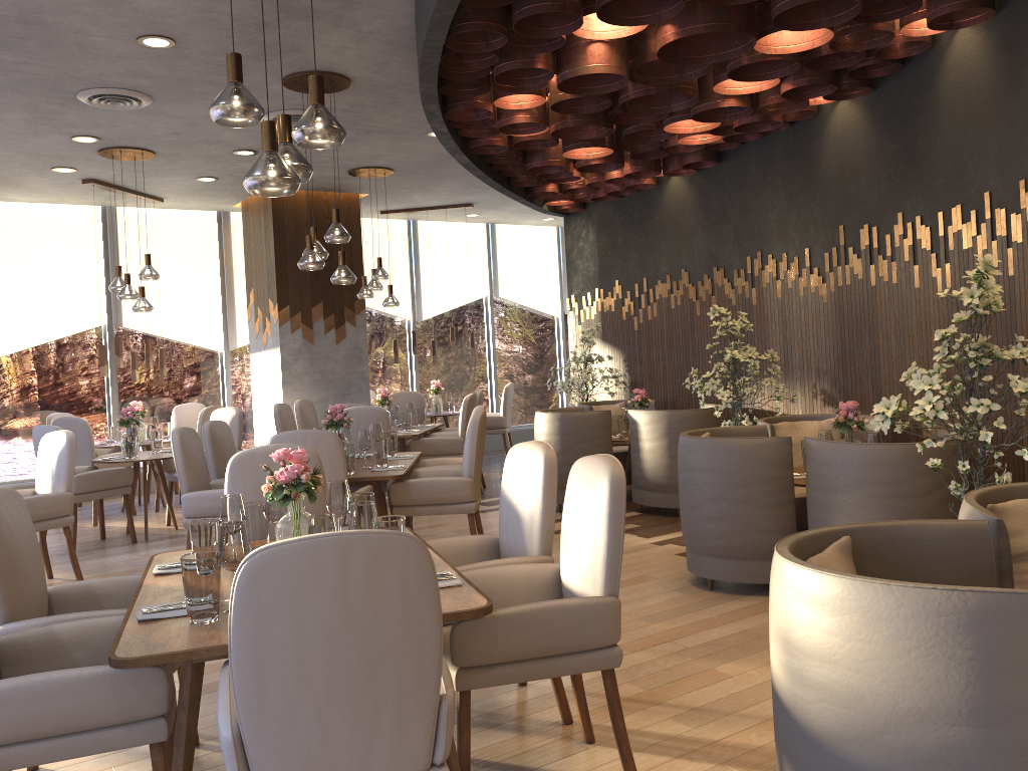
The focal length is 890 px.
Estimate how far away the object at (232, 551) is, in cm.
247.1
